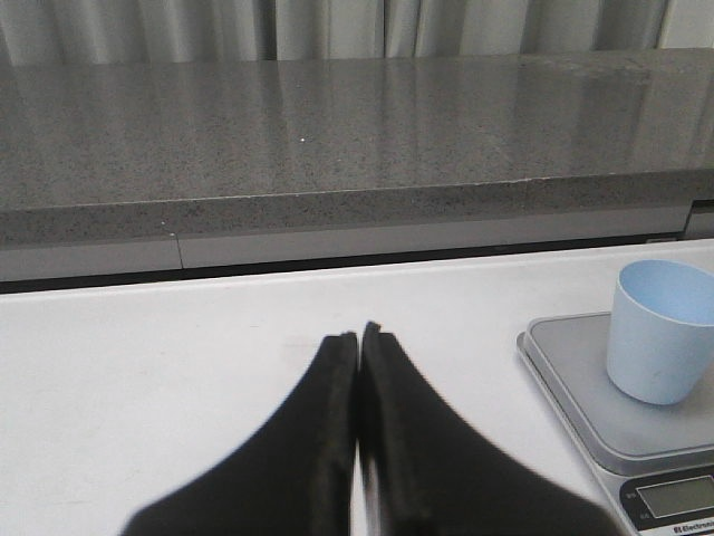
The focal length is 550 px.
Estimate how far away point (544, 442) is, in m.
0.406
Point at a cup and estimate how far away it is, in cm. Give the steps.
Location: (661, 343)
Edge pixels: (660, 260), (660, 403)
Span in the image = 403 - 260 = 143 px
Actual span: about 10.0 cm
Distance = focal length * actual span / span in the image = 550 * 10.0 / 143 = 38.5 cm
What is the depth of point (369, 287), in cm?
57.5
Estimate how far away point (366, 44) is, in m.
1.097
